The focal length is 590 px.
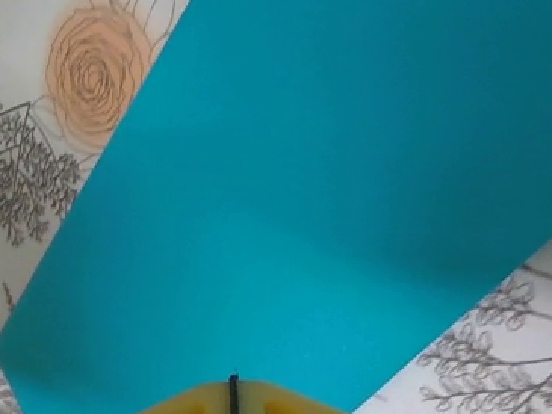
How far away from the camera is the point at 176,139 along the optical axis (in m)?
0.15

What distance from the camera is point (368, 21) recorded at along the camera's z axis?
121 mm

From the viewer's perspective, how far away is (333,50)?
4.92 inches

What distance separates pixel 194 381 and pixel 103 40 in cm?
9.6

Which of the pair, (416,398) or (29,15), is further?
(29,15)

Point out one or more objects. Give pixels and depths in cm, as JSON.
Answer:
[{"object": "paper", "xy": [345, 186], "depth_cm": 12.9}]

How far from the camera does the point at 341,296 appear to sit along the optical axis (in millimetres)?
134

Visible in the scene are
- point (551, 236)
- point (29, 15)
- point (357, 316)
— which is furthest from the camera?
point (29, 15)

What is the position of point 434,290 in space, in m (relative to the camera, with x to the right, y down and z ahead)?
(0.032, 0.017, 0.124)

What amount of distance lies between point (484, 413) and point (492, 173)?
0.05 metres

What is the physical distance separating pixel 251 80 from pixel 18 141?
0.09 m

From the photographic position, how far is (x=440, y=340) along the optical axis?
5.03 inches

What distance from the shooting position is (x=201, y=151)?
14.5cm

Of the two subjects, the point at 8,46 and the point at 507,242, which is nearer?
the point at 507,242

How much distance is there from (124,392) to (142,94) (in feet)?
0.29

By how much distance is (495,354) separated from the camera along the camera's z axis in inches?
4.84

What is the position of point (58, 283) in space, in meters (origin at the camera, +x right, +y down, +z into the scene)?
(-0.068, 0.024, 0.180)

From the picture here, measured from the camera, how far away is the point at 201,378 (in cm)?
15.8
